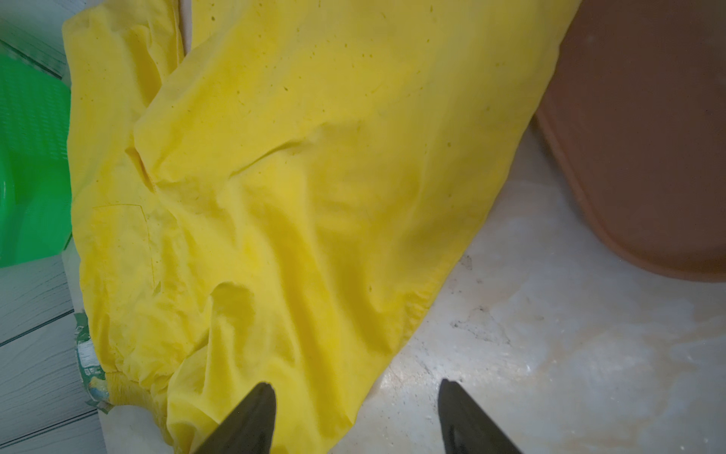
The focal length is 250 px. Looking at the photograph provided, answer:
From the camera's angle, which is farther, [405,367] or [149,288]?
[149,288]

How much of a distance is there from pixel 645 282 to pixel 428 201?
0.094m

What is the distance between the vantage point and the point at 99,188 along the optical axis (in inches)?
12.89

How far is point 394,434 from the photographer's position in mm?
179

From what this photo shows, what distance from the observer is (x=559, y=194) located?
4.58 inches

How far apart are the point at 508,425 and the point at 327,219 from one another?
153 millimetres

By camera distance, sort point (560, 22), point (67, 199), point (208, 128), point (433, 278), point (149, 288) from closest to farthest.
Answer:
1. point (560, 22)
2. point (433, 278)
3. point (208, 128)
4. point (149, 288)
5. point (67, 199)

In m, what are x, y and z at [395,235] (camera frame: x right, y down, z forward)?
(0.023, 0.000, 0.156)

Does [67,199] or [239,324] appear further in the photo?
[67,199]

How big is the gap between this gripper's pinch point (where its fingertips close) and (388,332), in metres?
0.074

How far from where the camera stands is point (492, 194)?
12.9 cm

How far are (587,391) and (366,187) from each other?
5.83 inches

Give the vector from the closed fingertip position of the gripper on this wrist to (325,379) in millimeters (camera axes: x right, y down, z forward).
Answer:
(-25, 50, 96)

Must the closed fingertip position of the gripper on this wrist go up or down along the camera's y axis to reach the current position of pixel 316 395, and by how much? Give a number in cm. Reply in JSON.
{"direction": "down", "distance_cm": 6.1}

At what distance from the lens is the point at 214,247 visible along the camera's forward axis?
0.242 metres

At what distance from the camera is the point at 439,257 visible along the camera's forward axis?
145mm

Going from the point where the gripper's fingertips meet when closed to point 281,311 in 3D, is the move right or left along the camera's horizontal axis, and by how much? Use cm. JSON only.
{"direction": "left", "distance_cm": 6.2}

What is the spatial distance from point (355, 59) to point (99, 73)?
336 mm

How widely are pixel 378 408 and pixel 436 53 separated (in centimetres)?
21.2

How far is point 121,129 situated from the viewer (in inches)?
11.41

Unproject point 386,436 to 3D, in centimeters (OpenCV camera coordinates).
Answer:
(2.0, 13.4, 18.3)

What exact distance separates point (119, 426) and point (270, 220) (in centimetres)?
60.1

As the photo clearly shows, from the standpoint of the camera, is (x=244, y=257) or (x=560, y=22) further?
(x=244, y=257)

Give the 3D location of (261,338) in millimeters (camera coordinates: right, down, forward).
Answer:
(-83, 81, 217)

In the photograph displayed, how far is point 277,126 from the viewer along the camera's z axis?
193 mm

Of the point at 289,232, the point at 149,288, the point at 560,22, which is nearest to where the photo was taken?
the point at 560,22

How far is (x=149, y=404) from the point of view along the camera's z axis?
364 millimetres
